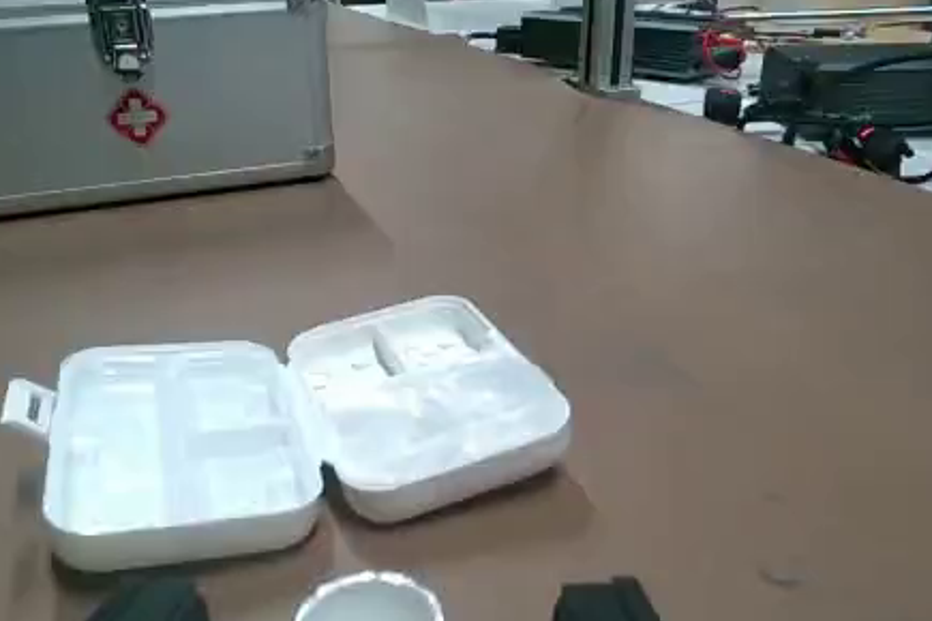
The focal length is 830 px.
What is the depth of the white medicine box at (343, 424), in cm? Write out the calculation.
Real size ≈ 15.3 cm
Endpoints: (47, 469), (560, 392)
Apparent size = √((560 − 47)² + (469 − 392)²) = 519 px
Distance from the camera = focal length × real size / apparent size = 830 × 15.3 / 519 = 24.5 cm
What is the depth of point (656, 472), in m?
0.27
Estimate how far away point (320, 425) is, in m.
0.27
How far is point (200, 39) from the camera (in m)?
0.50
